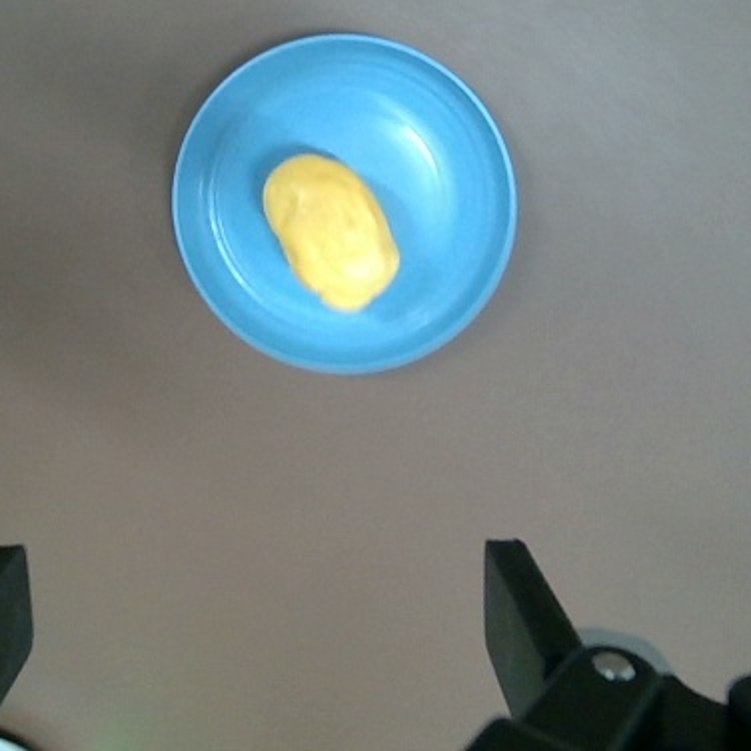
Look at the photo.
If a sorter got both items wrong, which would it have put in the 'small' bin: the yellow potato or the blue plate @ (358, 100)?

The blue plate.

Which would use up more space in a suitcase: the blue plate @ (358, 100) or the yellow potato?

The blue plate.

